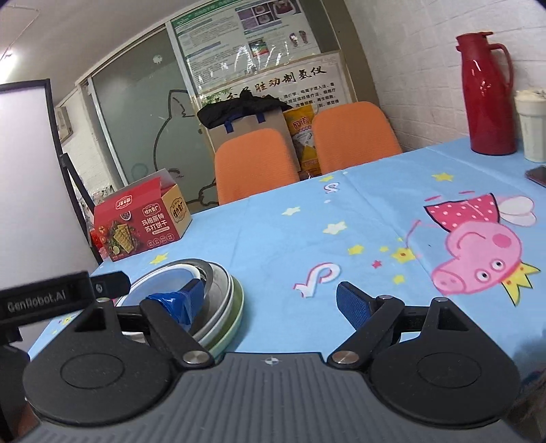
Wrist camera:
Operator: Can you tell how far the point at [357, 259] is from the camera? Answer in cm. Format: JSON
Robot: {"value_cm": 30.2}
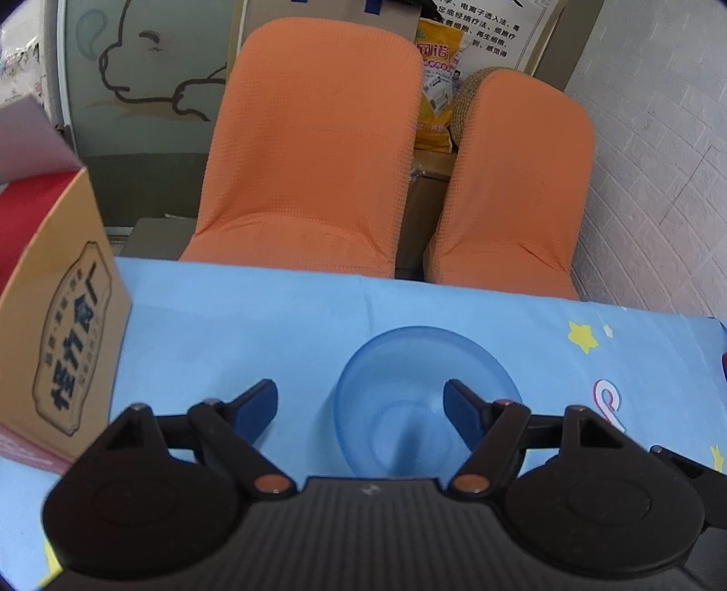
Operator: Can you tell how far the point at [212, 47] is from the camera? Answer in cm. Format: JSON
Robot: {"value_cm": 75.2}
